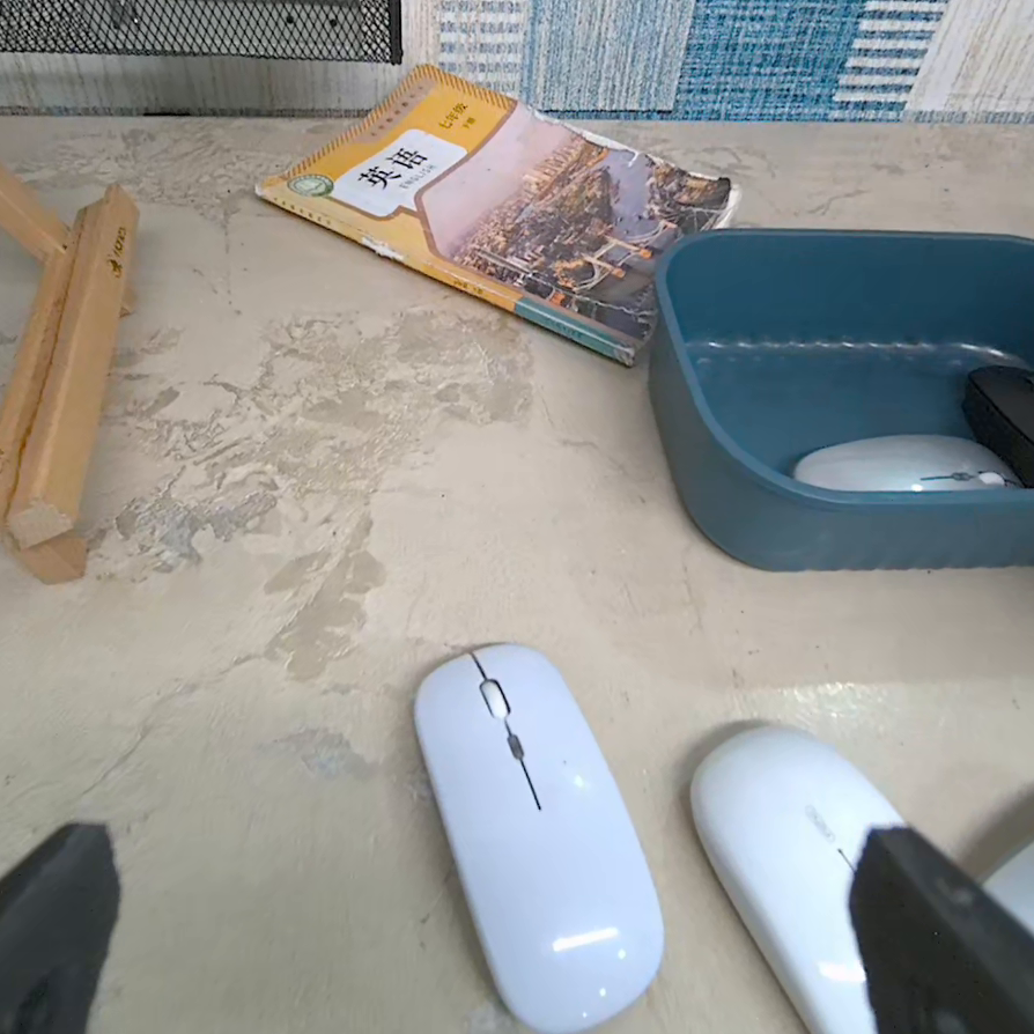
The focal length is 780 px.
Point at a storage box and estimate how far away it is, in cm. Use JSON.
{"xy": [946, 533], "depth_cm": 31.2}
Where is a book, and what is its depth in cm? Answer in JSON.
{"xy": [500, 211], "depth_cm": 47.6}
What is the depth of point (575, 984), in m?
0.214
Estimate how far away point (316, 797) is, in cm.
25.9
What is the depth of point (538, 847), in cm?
23.0
